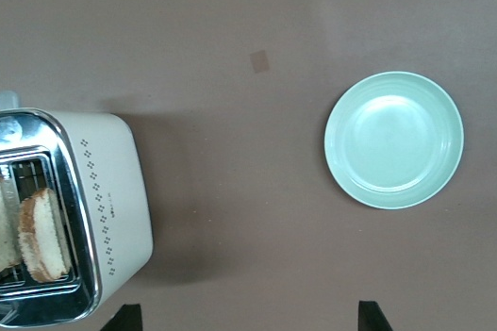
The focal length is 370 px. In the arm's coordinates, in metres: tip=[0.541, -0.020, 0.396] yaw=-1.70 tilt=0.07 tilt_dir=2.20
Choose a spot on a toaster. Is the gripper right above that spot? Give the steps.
Toaster: pixel (80, 155)
Going straight down, the gripper lands at: (282, 177)
Gap right in the picture ≈ -0.222 m
Gap up in the picture ≈ 0.053 m
Picture right, in the arm's axes = (cos(yaw), sin(yaw)) = (cos(-1.70), sin(-1.70)) = (-0.129, -0.992)
Picture up, in the arm's axes = (-sin(yaw), cos(yaw)) = (0.992, -0.129)
Move = gap right × picture right + gap up × picture up = -0.222 × (-0.129, -0.992) + 0.053 × (0.992, -0.129) = (0.081, 0.213) m
New position = tip + move = (0.541, -0.020) + (0.081, 0.213) = (0.622, 0.193) m
Distance to move = √(0.081² + 0.213²) = 0.228 m
Lined up (within 0.02 m)? 0.228 ≥ 0.02, so no
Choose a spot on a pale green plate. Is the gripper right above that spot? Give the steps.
Pale green plate: pixel (395, 128)
Going straight down, the gripper lands at: (282, 177)
Gap right in the picture ≈ 0.168 m
Gap up in the picture ≈ 0.071 m
Picture right, in the arm's axes = (cos(yaw), sin(yaw)) = (cos(-1.70), sin(-1.70)) = (-0.129, -0.992)
Picture up, in the arm's axes = (-sin(yaw), cos(yaw)) = (0.992, -0.129)
Move = gap right × picture right + gap up × picture up = 0.168 × (-0.129, -0.992) + 0.071 × (0.992, -0.129) = (0.049, -0.176) m
New position = tip + move = (0.541, -0.020) + (0.049, -0.176) = (0.590, -0.196) m
Distance to move = √(0.049² + (-0.176)²) = 0.183 m
Lined up (within 0.02 m)? 0.183 ≥ 0.02, so no
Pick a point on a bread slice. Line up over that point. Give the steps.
Bread slice: pixel (42, 241)
Going straight down, the gripper lands at: (282, 177)
Gap right in the picture ≈ -0.243 m
Gap up in the picture ≈ -0.033 m
Picture right, in the arm's axes = (cos(yaw), sin(yaw)) = (cos(-1.70), sin(-1.70)) = (-0.129, -0.992)
Picture up, in the arm's axes = (-sin(yaw), cos(yaw)) = (0.992, -0.129)
Move = gap right × picture right + gap up × picture up = -0.243 × (-0.129, -0.992) + (-0.033) × (0.992, -0.129) = (-0.001, 0.245) m
New position = tip + move = (0.541, -0.020) + (-0.001, 0.245) = (0.540, 0.225) m
Distance to move = √((-0.001)² + 0.245²) = 0.245 m
Lined up before moving (within 0.02 m)? 0.245 ≥ 0.02, so no
